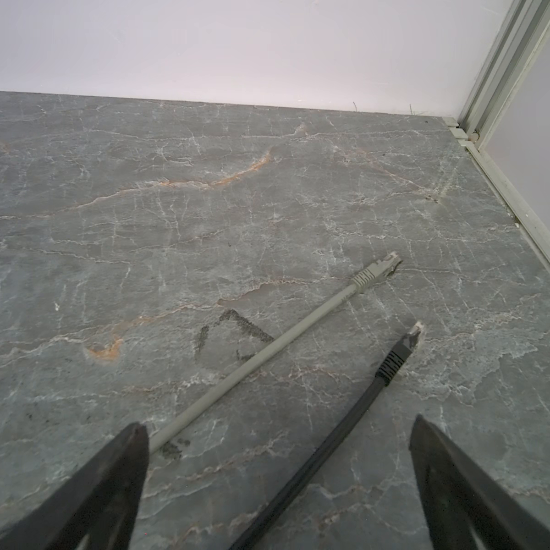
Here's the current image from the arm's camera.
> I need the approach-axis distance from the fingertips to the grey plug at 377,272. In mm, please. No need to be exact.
123 mm.
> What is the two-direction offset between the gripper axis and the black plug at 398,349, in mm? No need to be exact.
Right: 69 mm / down: 31 mm.
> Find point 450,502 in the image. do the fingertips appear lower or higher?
Higher.
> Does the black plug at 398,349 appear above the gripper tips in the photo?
Yes.
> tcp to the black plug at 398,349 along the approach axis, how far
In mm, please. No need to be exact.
73 mm.
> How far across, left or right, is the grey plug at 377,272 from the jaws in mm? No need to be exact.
Right: 69 mm.
